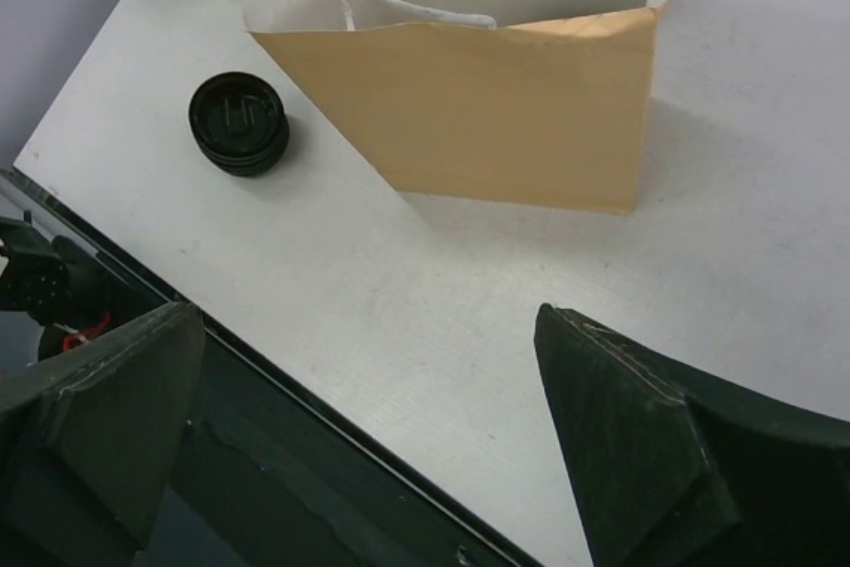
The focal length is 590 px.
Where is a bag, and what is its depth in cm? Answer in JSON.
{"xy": [500, 103], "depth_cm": 33.2}
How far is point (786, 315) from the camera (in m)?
0.418
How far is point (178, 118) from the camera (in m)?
0.684
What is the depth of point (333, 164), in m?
0.591
